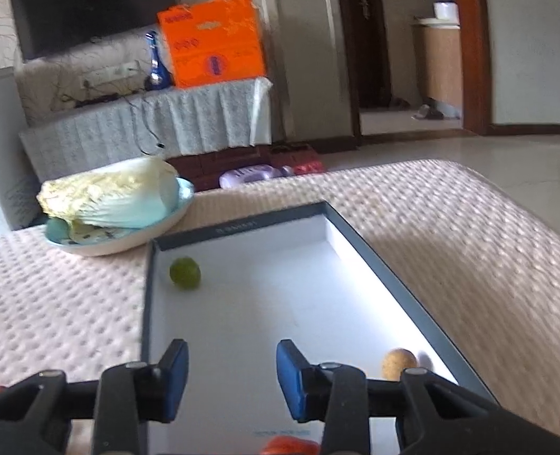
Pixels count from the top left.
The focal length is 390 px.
(1) The spot at pixel (65, 197) is how far from the camera? No need to be exact. Write numbers in words.
Solution: forty-five centimetres
(2) How long would a straight line from the spot at pixel (486, 238) to the spot at pixel (123, 24) be? No need to be exact. Write numbers in words.
Solution: two hundred three centimetres
(3) Where along the depth axis is the spot at pixel (202, 348), counting from the camera? No need to be exact. Write numbers in words.
Solution: twenty-eight centimetres
(4) what depth is the spot at pixel (168, 125) at
No need to be exact. Write numbers in words.
Solution: one hundred sixty-nine centimetres
(5) Which one is closer to the lens, the spot at pixel (123, 24) or the spot at pixel (402, 333), in this image?
Solution: the spot at pixel (402, 333)
(6) What's the 3D distance the spot at pixel (168, 125) to the spot at pixel (65, 197)? No need to be exact. Write numbers in words.
Solution: one hundred thirty-three centimetres
(7) Judging by depth only, is the spot at pixel (486, 238) nearer to the viewer than the spot at pixel (558, 308)?
Solution: no
